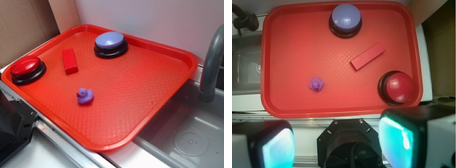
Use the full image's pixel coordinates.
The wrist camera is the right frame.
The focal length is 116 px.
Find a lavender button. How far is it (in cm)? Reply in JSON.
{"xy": [345, 18], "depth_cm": 28.5}
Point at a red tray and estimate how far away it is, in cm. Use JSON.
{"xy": [301, 105], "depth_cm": 29.4}
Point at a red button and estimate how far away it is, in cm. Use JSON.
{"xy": [399, 87], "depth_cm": 26.3}
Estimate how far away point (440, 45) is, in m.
0.275
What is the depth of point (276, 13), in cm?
30.6
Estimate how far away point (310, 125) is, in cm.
29.5
